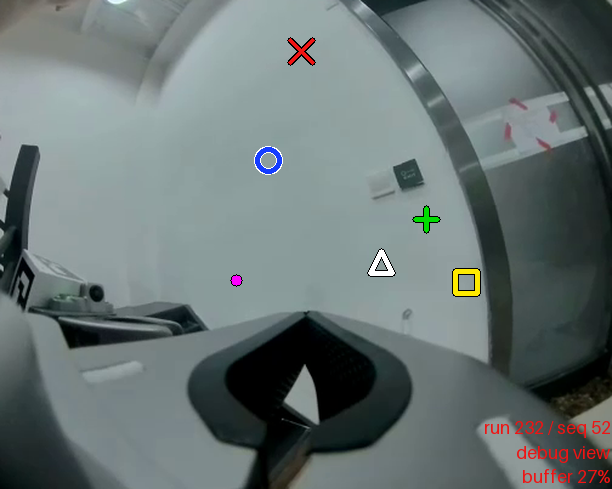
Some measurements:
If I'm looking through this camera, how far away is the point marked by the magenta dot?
103.5 centimeters.
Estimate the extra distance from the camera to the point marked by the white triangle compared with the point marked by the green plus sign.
9.5 centimeters.
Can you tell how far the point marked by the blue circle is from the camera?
80.5 centimeters.
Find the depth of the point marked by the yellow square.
47.5 centimeters.
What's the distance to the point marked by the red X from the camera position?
63.3 centimeters.
